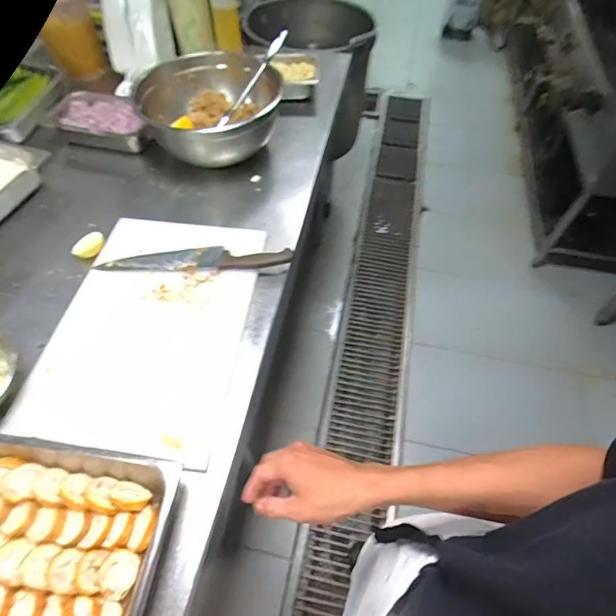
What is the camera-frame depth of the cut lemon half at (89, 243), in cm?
77.6
